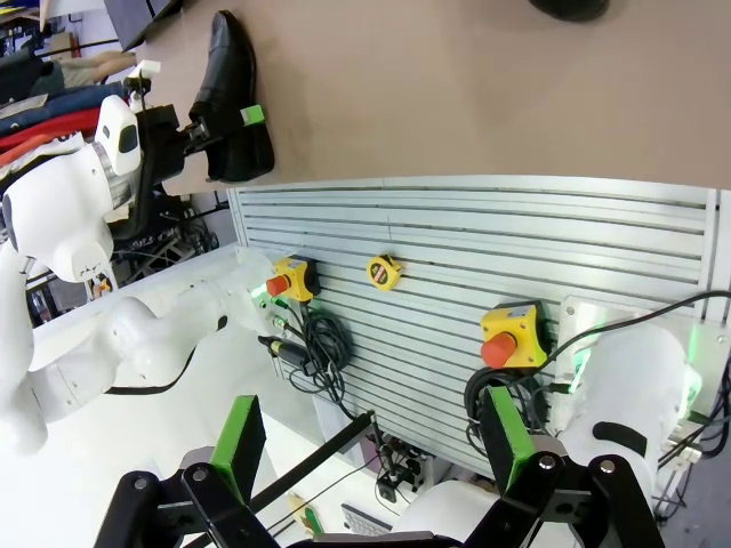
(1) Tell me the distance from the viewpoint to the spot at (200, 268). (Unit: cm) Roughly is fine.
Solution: ~196 centimetres.
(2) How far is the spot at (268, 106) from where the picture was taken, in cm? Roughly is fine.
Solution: ~56 centimetres.
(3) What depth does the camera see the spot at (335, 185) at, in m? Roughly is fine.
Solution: ~0.74 metres.
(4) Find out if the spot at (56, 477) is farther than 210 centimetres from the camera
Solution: No.
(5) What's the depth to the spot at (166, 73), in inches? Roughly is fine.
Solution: ~29 inches.
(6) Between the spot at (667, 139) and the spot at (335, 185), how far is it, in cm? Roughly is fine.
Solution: ~57 centimetres.
